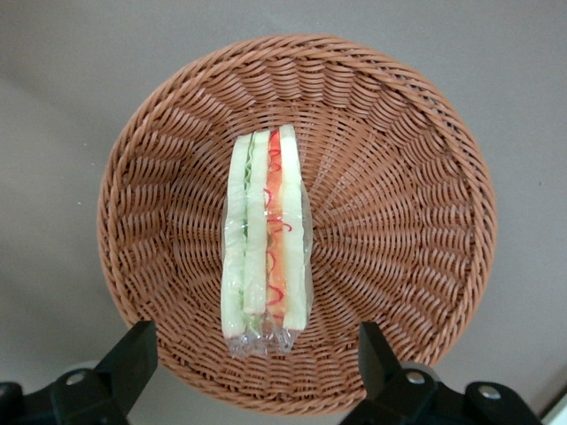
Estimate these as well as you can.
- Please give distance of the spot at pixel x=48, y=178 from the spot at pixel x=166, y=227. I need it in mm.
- 116 millimeters
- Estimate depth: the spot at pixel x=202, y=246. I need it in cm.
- 29.8 centimeters
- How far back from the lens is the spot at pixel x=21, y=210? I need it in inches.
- 12.2 inches
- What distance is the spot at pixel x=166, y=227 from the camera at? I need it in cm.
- 29.9 centimeters
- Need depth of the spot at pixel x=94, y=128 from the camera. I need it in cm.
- 29.3 centimeters
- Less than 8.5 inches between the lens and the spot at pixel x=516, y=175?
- No
